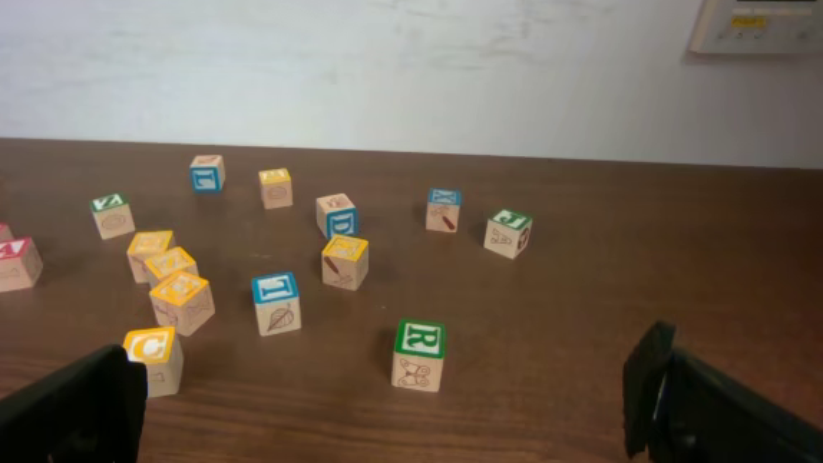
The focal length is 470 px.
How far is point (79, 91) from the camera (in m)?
0.626
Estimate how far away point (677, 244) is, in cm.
45.1
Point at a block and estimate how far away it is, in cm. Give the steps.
Position in the image: (419, 349)
Edges: (413, 389), (424, 321)
Size in pixels = sqrt((424 - 413)**2 + (389 - 321)**2) = 69 px
Actual size ~ 4.2 cm
Distance from the camera = focal length * actual size / size in pixels = 470 * 4.2 / 69 = 28.6 cm
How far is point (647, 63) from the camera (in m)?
0.564
